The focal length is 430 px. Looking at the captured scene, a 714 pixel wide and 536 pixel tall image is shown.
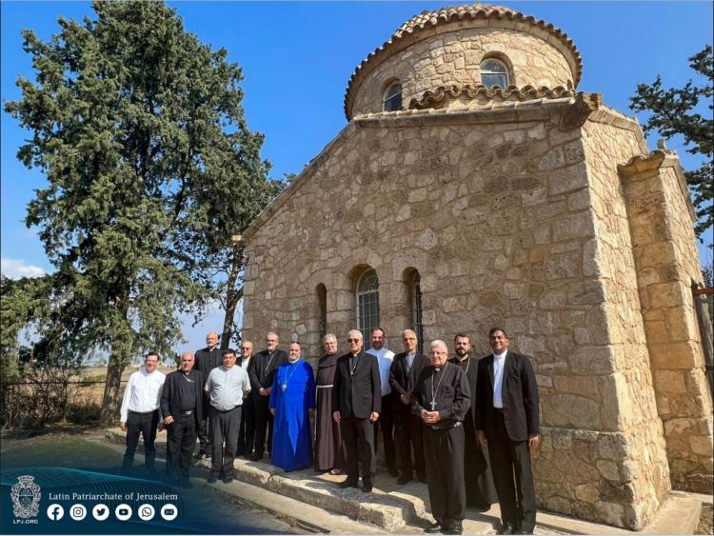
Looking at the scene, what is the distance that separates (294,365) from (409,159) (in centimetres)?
356

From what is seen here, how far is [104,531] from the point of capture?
14.1 feet

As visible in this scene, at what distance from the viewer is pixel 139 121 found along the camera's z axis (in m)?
14.7

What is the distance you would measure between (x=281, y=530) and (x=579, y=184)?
4942 mm

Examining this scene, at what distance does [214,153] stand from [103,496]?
518 inches

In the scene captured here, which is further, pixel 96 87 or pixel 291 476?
pixel 96 87

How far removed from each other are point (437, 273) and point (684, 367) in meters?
3.20

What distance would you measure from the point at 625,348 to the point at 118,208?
46.9ft

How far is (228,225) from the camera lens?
16828 mm

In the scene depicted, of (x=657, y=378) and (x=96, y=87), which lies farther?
(x=96, y=87)

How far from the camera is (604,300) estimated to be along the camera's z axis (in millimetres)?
4547

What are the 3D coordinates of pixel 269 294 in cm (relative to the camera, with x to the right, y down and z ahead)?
(-179, 55, 875)

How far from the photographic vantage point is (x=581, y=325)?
4.65 meters

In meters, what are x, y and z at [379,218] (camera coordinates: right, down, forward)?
(0.36, -0.80, 6.88)

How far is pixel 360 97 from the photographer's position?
35.4 ft

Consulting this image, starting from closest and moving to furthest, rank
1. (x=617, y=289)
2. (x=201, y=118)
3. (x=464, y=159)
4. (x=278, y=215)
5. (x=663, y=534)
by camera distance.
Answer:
(x=663, y=534)
(x=617, y=289)
(x=464, y=159)
(x=278, y=215)
(x=201, y=118)

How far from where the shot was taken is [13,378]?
12977 mm

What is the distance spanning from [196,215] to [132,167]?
2.62 meters

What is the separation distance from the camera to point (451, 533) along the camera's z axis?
13.1 feet

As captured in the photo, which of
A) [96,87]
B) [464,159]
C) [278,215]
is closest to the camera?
[464,159]

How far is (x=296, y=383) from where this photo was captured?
602 cm

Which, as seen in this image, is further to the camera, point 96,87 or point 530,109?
point 96,87

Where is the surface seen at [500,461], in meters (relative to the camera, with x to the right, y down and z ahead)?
(1.39, 1.88, 4.14)
